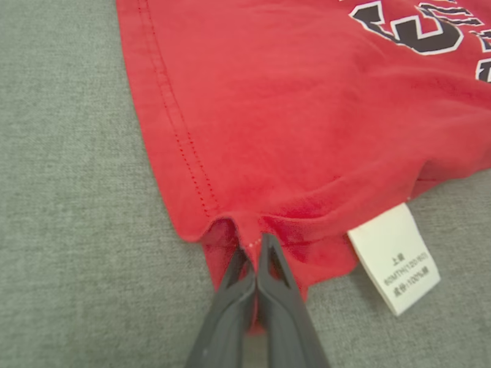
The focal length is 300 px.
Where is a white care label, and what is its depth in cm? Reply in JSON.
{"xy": [391, 248], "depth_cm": 10.7}
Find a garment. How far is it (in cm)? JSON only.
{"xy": [323, 105], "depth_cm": 13.7}
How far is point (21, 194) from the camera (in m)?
0.100
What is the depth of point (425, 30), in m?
0.192
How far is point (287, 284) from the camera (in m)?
0.079
